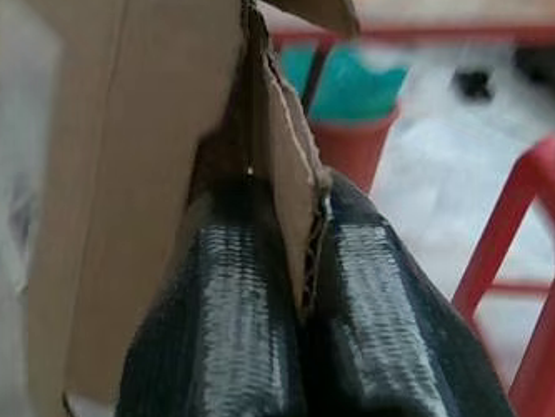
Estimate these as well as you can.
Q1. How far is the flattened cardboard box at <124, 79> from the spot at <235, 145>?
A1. Estimated: 1.1 in.

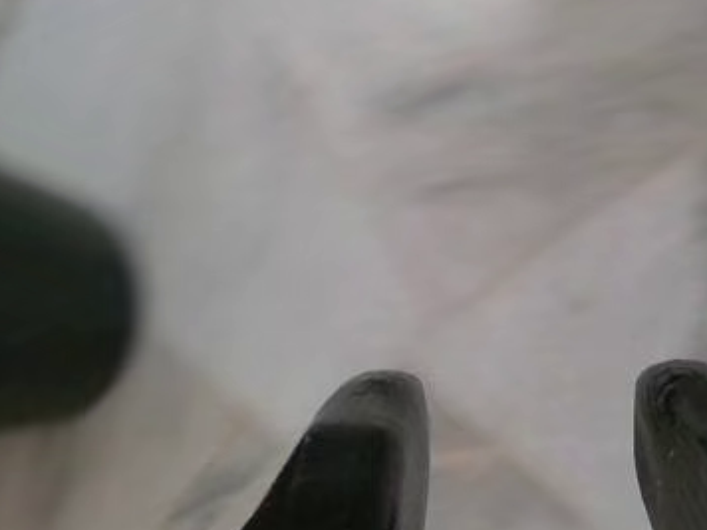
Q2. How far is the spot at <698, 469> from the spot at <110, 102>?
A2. Estimated: 33.7 in.

